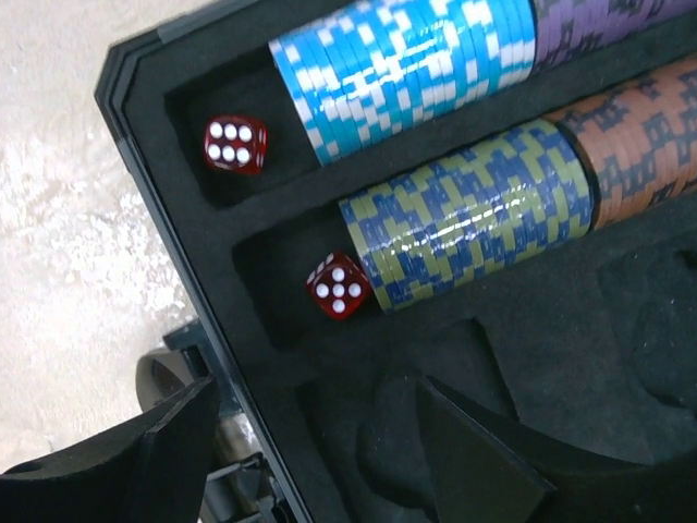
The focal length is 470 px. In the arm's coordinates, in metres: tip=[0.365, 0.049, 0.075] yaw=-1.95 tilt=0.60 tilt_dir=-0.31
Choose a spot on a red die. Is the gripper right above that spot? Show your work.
Red die: at (236, 133)
Spot straight below the gripper: (318, 369)
Gap right in the picture ~ -0.025 m
Gap up in the picture ~ 0.077 m
Picture right, in the arm's axes = (cos(yaw), sin(yaw)) = (cos(-1.95), sin(-1.95)) = (-0.370, -0.929)
Picture up, in the arm's axes = (-sin(yaw), cos(yaw)) = (0.929, -0.370)
Move = gap right * picture right + gap up * picture up = -0.025 * (-0.370, -0.929) + 0.077 * (0.929, -0.370) = (0.081, -0.005) m
Target = tip + move = (0.365, 0.049) + (0.081, -0.005) = (0.446, 0.044) m
Length of the move = sqrt(0.081**2 + (-0.005)**2) = 0.081 m
Lined up (within 0.02 m)? 0.081 >= 0.02, so no
